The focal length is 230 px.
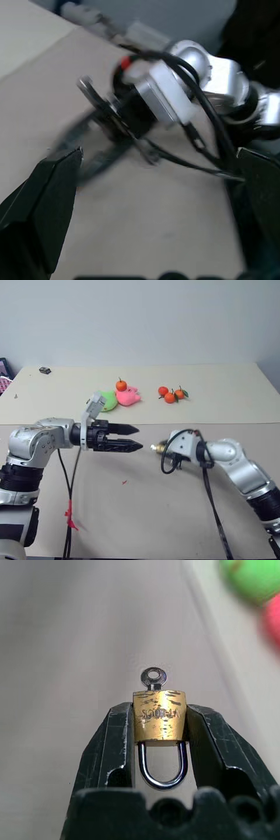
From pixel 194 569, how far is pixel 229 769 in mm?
283

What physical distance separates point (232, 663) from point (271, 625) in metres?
0.091

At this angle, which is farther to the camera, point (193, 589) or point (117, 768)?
point (193, 589)

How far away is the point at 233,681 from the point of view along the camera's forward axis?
0.783 ft

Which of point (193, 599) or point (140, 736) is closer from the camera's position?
point (140, 736)

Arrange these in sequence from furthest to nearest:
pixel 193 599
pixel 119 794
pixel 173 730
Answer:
pixel 193 599 > pixel 173 730 > pixel 119 794

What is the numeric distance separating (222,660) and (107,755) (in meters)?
0.211

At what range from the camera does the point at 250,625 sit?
11.51 inches

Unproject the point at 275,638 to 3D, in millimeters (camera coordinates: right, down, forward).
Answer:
(171, -77, 287)

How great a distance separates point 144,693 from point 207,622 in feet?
0.630

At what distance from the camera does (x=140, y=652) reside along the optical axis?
191 mm

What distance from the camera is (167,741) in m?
0.093

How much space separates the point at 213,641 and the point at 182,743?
7.21 inches

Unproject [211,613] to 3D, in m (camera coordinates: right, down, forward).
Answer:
(0.083, -0.101, 0.265)

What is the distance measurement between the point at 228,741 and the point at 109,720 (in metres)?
0.039

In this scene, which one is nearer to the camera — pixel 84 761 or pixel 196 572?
pixel 84 761

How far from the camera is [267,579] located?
26.8 cm

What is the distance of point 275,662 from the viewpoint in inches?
11.28

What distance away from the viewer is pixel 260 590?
0.911ft

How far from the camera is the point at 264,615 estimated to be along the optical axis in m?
0.297

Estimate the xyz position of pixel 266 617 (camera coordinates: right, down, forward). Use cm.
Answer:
(16.3, -10.7, 29.3)

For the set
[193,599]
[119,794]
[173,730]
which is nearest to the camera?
[119,794]

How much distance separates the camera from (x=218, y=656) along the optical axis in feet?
0.797
